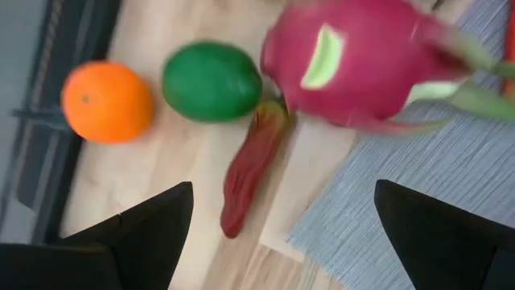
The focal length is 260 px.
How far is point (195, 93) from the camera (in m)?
0.191
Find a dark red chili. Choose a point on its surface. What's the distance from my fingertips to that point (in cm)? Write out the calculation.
Where the fingertips would meet: at (283, 193), depth ≈ 11.0 cm
Dark red chili: at (247, 174), depth ≈ 22.0 cm
Forward = object depth − fingertip depth = 22.0 − 11.0 = 11.0 cm
Right of the fingertips ≈ -2.1 cm
Down from the fingertips ≈ 0.4 cm
Straight-line distance = √(forward² + right² + down²) = √(11.0² + (-2.1)² + 0.4²) = 11.2 cm
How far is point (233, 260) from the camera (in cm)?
24.6
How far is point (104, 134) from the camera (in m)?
0.232
